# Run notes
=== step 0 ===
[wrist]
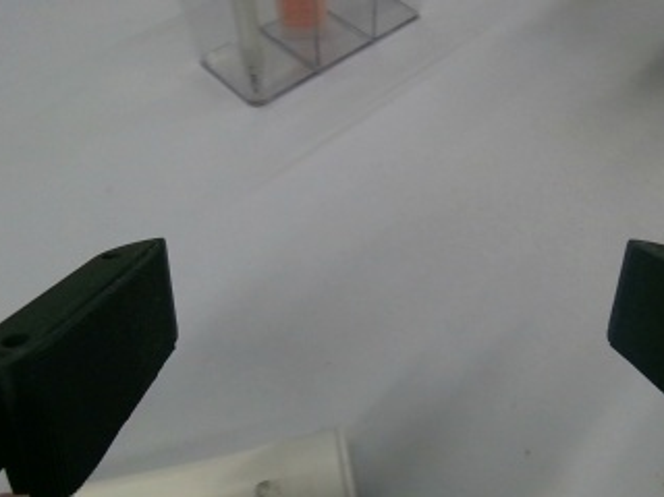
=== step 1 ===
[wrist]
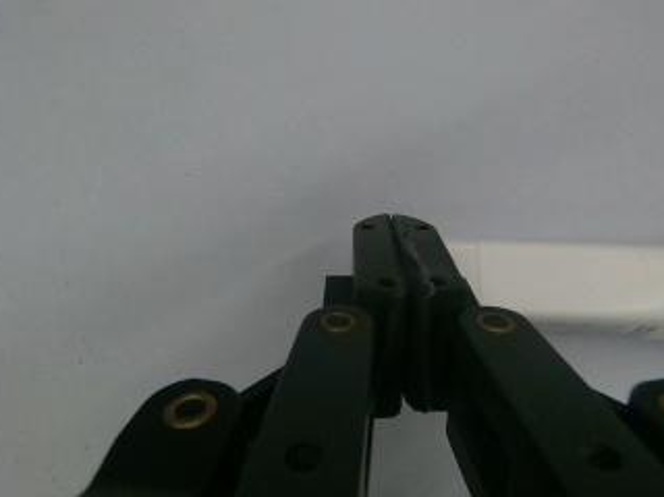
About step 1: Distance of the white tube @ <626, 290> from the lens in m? 0.10 m
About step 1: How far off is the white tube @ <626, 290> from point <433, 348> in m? 0.05 m
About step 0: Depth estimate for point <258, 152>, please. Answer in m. 0.22 m
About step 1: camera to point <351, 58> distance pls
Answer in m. 0.15 m
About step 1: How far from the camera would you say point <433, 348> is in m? 0.08 m
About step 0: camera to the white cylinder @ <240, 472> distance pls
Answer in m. 0.12 m
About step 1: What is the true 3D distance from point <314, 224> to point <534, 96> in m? 0.08 m
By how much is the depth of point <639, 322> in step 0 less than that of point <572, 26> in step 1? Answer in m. 0.07 m
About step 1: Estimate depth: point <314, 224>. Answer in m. 0.13 m
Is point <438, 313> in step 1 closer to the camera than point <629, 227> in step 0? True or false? True
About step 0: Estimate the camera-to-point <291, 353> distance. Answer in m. 0.16 m
